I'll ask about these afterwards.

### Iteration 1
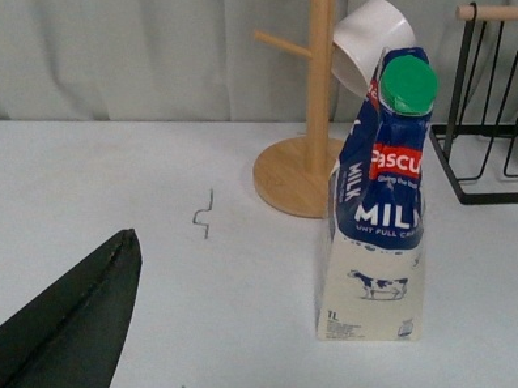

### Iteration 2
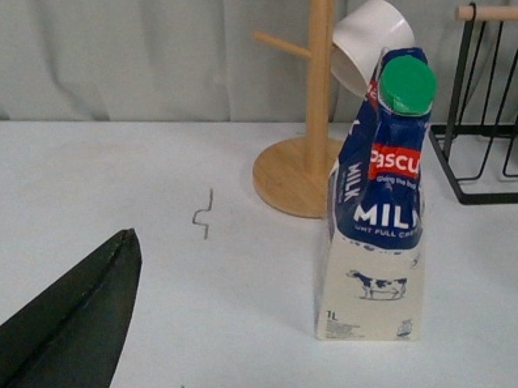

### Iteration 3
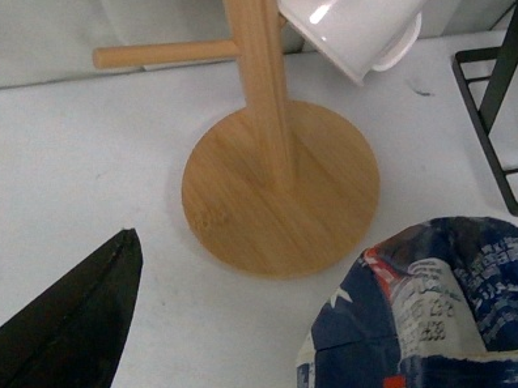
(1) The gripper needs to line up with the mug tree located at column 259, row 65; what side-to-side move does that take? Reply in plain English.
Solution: Roughly 0.025 m to the left.
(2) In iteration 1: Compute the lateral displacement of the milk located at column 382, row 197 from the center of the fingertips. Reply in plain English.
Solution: Probably 0.042 m to the right.
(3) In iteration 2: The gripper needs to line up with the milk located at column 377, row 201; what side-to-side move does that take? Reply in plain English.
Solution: Estimate: 0.039 m to the right.
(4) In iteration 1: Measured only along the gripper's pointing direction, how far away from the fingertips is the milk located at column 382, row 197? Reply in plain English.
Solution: Looks like 0.167 m.
